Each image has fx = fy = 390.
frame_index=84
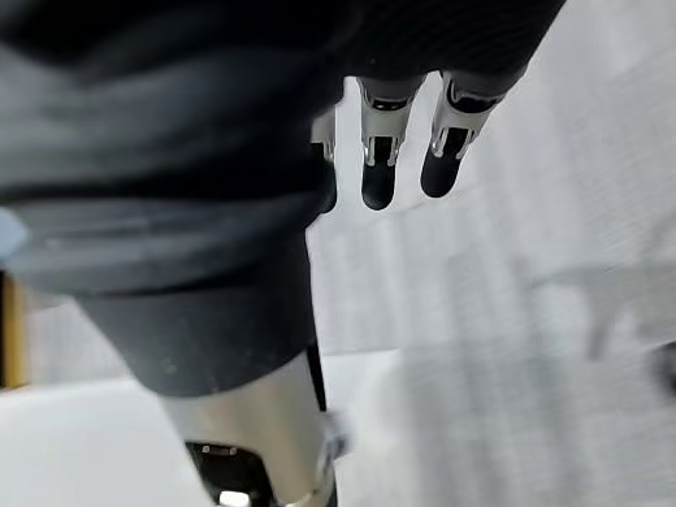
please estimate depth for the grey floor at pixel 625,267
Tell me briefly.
The depth is 44.6 centimetres.
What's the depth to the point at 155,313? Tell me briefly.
5.4 centimetres, roughly.
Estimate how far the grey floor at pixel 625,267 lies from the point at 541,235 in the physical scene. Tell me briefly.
My estimate is 10.1 centimetres.
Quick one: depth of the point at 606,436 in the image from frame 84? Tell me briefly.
Roughly 44.0 centimetres.
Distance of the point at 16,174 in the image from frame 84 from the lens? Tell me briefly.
Roughly 4.7 centimetres.
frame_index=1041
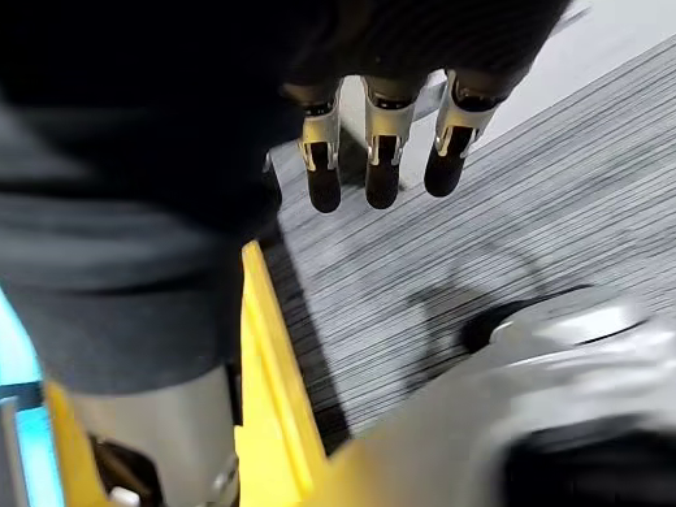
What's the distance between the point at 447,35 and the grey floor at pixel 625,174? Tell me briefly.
Best guess: 54.2 centimetres.
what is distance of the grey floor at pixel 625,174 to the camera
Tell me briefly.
I'd estimate 47.9 centimetres.
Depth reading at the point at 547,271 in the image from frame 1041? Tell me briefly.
50.5 centimetres, roughly.
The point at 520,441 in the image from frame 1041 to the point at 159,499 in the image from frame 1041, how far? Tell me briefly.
Straight line: 10.8 centimetres.
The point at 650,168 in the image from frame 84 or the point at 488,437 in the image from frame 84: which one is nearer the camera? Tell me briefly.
the point at 650,168 in the image from frame 84
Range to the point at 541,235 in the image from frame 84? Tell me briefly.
Roughly 50.7 centimetres.
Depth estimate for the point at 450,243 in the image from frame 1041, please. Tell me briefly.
That's 57.4 centimetres.
